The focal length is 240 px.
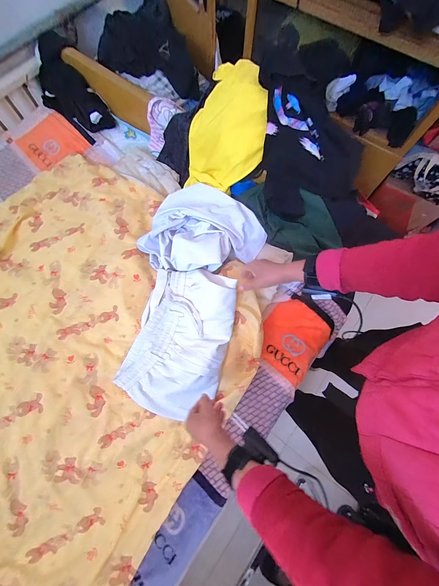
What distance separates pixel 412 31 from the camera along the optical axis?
2.470ft

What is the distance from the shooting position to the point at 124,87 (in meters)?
0.835

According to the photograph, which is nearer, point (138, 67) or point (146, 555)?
point (146, 555)

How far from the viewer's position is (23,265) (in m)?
0.784

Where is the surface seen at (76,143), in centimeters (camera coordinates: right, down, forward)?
(-57.1, -59.7, 95.5)

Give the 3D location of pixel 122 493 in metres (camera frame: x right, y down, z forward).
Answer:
(-0.259, 0.539, 0.643)

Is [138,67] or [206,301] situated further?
[138,67]

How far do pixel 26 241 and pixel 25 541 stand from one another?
84.1 cm

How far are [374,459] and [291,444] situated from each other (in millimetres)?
946

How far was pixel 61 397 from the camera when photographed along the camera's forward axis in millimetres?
663

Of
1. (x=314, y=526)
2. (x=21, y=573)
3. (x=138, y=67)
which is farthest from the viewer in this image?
(x=138, y=67)

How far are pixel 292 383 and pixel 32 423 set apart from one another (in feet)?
2.387

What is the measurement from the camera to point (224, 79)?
69.3 centimetres

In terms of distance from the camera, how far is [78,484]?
622mm

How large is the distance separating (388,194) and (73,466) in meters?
1.700

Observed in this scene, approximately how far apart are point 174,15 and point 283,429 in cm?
201.0

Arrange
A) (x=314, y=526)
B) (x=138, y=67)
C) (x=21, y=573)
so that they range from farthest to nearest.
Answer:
(x=138, y=67), (x=21, y=573), (x=314, y=526)

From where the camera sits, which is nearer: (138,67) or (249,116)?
(249,116)

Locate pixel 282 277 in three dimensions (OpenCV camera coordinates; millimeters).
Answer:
(136, -34, 513)

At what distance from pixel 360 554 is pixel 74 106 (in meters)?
1.372

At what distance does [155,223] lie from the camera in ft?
2.471

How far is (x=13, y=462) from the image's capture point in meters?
0.613

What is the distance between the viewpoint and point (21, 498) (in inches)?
23.66
